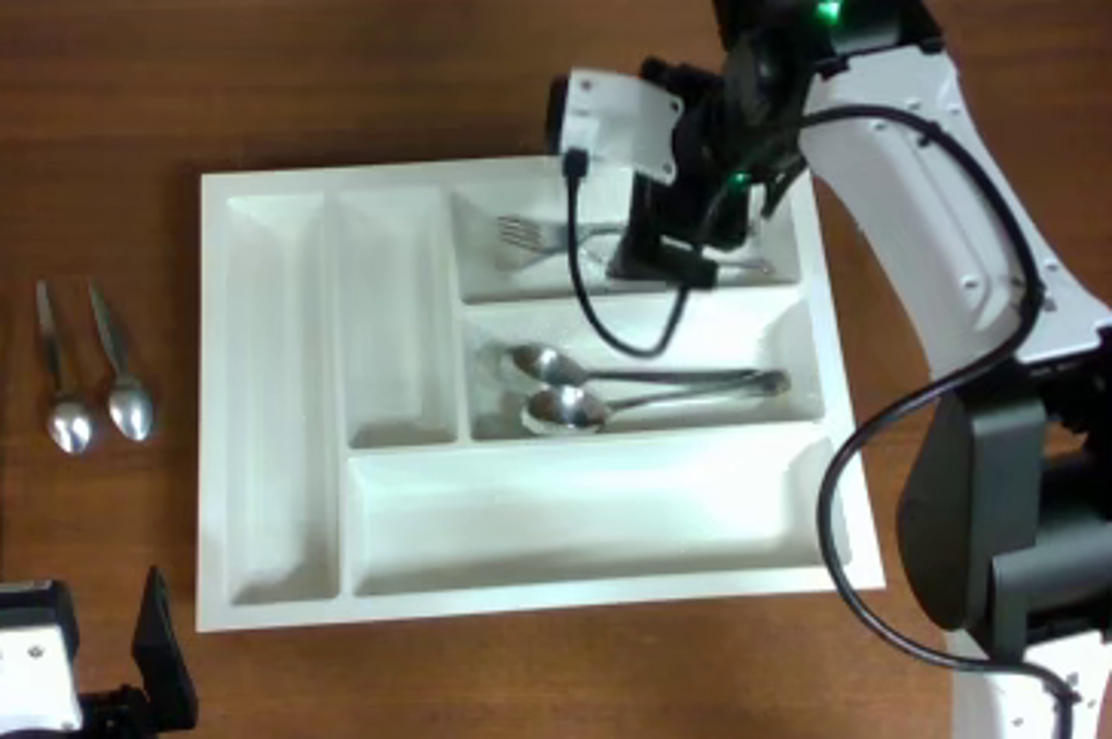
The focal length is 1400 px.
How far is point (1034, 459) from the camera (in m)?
0.527
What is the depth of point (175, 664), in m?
0.721
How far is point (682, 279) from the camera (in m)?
0.826
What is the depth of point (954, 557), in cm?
56.0
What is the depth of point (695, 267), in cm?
82.9
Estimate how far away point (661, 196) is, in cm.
80.4
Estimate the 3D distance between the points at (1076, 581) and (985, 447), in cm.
8.6
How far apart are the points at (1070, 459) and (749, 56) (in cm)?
23.8
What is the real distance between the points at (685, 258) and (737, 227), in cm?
3.5
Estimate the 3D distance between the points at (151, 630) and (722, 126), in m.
0.408
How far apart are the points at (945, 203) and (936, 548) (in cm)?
14.4
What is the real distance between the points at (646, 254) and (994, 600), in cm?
32.1
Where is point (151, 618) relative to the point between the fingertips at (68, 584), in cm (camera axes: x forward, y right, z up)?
-4.8, 5.7, -1.1
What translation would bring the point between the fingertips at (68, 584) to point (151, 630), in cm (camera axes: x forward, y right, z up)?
-5.8, 6.0, -1.5
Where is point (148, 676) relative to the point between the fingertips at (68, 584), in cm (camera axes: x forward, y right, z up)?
-5.8, 5.8, -3.9
